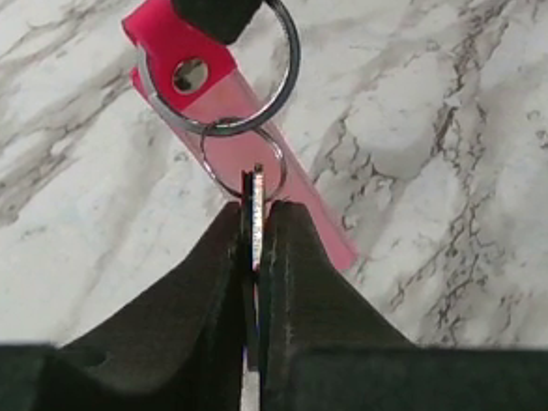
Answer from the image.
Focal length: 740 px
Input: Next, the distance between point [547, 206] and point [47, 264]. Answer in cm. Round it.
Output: 22
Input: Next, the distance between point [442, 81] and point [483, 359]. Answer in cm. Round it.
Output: 32
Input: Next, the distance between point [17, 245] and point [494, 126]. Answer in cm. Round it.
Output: 23
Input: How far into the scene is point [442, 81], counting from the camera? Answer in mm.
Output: 343
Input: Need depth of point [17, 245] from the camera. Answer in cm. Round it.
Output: 36
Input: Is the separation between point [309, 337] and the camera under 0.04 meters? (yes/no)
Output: No.
